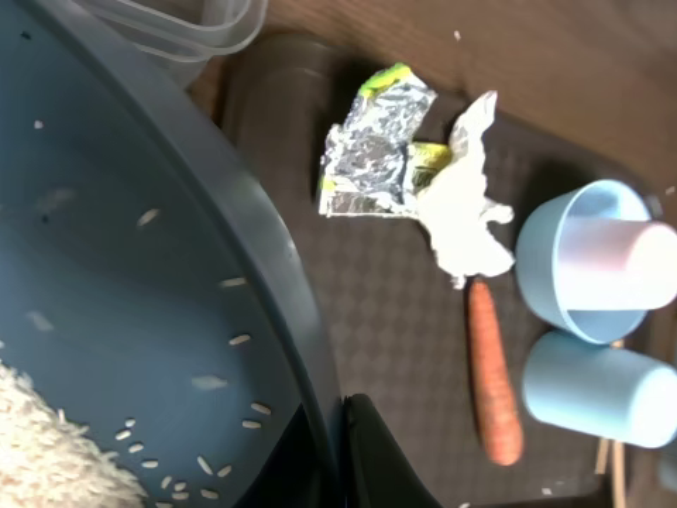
Point (50, 397) appears at a camera distance of 14.5 cm.
For point (398, 99) versus point (134, 182), closer to the camera is point (134, 182).
A string stretched from point (50, 397) to point (361, 246) would measure 19.4 cm.
Comparing how far point (361, 246) and point (89, 280) are from the camera, the nearer is point (89, 280).
Point (89, 280) lies at a distance from point (588, 226) of about 32.1 cm.
Seen from the camera, point (588, 226) lies at a depth of 32.8 cm.
The camera sees point (617, 44) at a depth of 42.7 cm.
